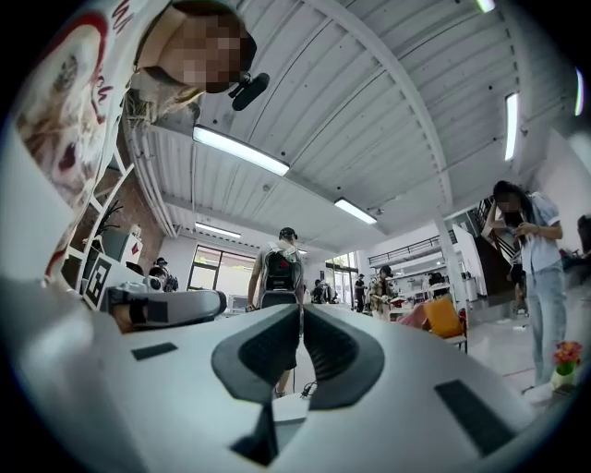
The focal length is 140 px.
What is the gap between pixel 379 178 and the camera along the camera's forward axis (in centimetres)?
219.3

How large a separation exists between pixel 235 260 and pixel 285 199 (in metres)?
3.586

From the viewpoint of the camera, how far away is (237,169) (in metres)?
2.127

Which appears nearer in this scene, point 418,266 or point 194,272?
point 194,272

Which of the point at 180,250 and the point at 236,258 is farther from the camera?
the point at 236,258

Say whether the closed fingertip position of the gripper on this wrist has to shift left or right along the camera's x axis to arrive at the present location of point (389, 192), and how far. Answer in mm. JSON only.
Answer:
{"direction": "right", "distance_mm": 1810}

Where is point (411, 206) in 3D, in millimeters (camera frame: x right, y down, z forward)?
(2666, -691, 2779)

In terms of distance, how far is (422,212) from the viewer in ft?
9.594

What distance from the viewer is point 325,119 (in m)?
1.410

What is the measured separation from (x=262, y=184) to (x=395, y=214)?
323.3 cm

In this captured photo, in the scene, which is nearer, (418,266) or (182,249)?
(182,249)

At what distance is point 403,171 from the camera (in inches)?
77.53

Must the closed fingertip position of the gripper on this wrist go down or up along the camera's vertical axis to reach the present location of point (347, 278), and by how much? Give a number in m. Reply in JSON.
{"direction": "down", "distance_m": 1.787}

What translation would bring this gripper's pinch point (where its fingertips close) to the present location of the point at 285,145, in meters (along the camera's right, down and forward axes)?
(-0.191, -1.318, 1.652)

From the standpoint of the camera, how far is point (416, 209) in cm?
285.2

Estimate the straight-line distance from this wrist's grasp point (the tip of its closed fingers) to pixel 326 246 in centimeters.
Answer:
486.4

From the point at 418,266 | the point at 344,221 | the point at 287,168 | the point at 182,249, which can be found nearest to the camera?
the point at 287,168

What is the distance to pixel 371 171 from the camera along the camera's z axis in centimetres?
207.8

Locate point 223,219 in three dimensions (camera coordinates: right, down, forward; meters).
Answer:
(-1.902, -0.399, 3.226)

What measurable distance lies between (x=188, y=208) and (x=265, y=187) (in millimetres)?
2049

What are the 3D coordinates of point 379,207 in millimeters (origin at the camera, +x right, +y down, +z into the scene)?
(1789, -632, 2873)

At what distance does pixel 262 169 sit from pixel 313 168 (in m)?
0.838

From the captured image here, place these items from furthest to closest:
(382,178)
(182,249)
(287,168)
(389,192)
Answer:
(182,249) → (389,192) → (382,178) → (287,168)

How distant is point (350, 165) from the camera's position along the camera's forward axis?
6.630 feet

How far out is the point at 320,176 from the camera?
227.5cm

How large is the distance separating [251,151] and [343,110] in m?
1.202

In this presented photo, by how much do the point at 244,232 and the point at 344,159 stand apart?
350.9cm
